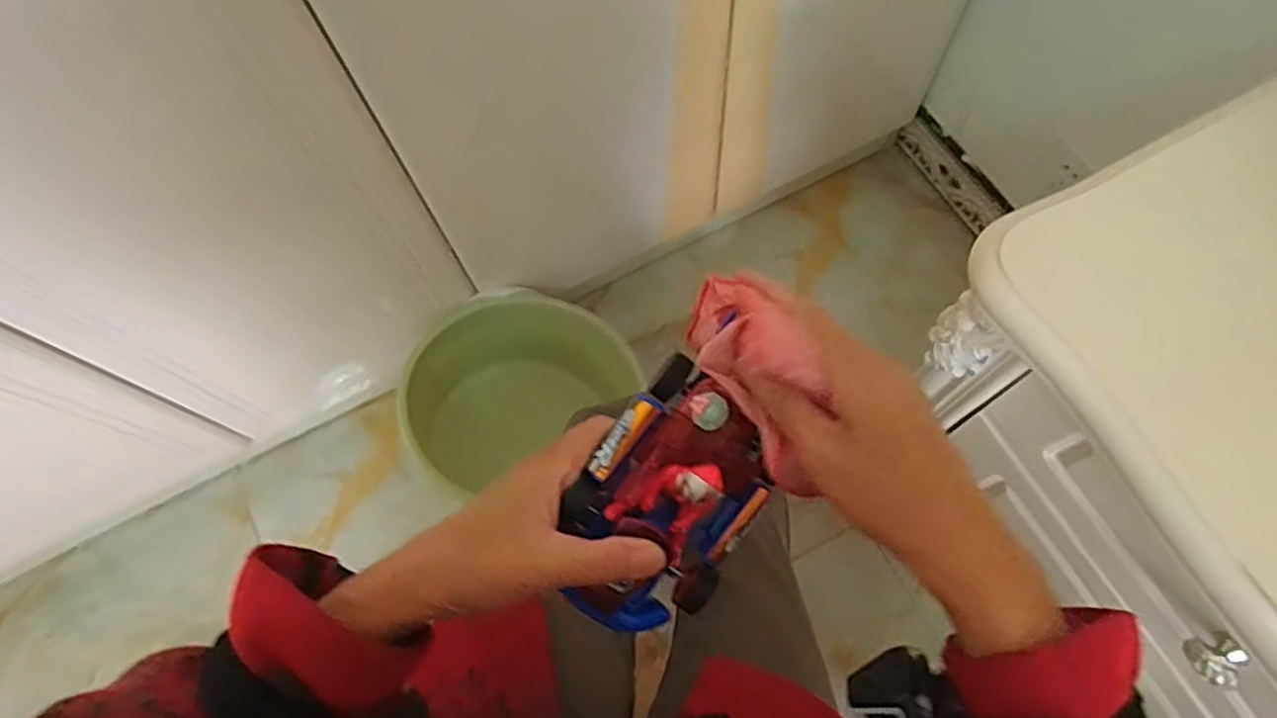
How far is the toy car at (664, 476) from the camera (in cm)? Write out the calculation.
Edge pixels: (736, 404), (587, 615)
Physical size ≈ 11.8 cm
Size in pixels = √((736 − 587)² + (615 − 404)²) = 258 px
Focal length ≈ 670 px
Distance from the camera = focal length × physical size / size in pixels = 670 × 11.8 / 258 = 30.6 cm
